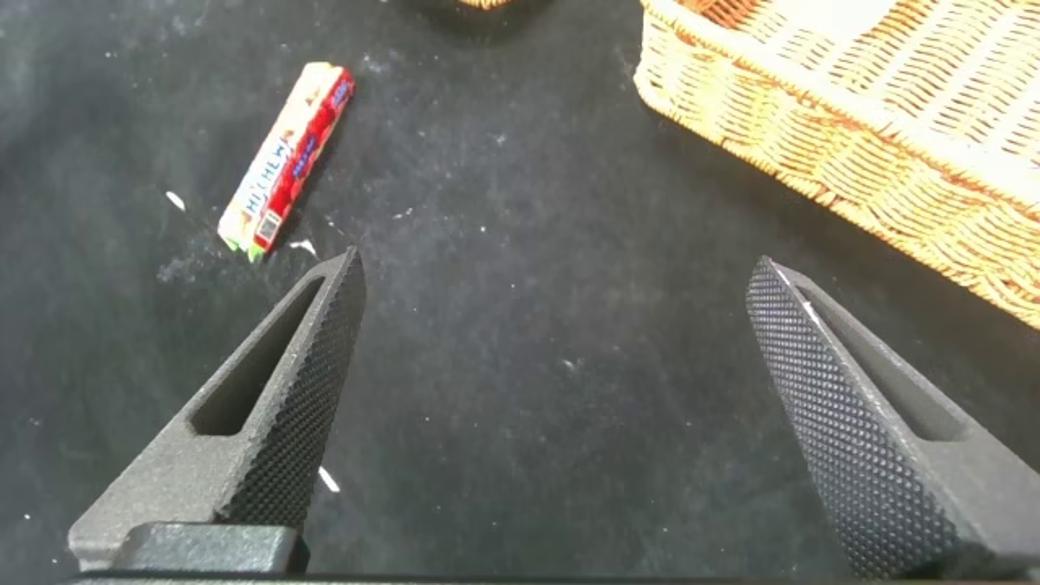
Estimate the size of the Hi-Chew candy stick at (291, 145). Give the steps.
Physical size ~ 13.1 cm
Edge pixels: (236, 249), (333, 67)
Apparent size = sqrt((333 - 236)**2 + (249 - 67)**2) = 206 px
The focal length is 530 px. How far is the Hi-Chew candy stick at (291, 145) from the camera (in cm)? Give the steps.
Distance = focal length * physical size / apparent size = 530 * 13.1 / 206 = 33.7 cm
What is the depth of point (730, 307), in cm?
25.4
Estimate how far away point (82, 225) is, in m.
0.35
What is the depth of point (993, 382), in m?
0.22
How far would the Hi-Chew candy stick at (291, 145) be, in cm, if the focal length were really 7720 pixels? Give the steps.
Distance = focal length * physical size / apparent size = 7720 * 13.1 / 206 = 490.9 cm
